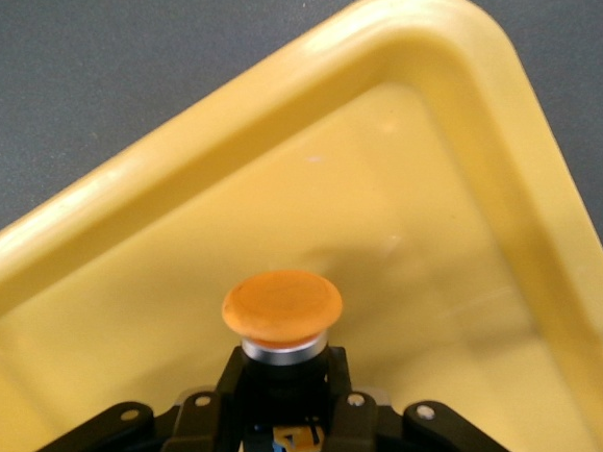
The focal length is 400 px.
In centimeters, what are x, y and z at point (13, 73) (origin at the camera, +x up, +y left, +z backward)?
(5.9, 11.1, -15.7)

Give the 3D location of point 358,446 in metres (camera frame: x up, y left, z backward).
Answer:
(-0.050, -0.013, -0.089)

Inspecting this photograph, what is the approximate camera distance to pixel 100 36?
0.502 ft

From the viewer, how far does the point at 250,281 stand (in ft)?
0.461

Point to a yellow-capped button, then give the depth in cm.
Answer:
(281, 308), 12.6 cm

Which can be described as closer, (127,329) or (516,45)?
(516,45)

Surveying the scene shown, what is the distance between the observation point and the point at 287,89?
4.99 inches

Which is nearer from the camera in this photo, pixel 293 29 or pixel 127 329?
pixel 293 29

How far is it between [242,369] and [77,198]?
0.265 ft

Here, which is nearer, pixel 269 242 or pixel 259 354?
pixel 259 354

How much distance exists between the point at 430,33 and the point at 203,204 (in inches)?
4.03

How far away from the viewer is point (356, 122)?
6.11 inches

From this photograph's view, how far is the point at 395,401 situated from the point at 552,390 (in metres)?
0.071

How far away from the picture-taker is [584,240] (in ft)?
0.471

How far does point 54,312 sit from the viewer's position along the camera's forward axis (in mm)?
175

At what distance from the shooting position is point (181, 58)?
0.505 feet

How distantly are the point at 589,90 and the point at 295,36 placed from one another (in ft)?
0.373

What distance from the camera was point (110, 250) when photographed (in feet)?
0.548
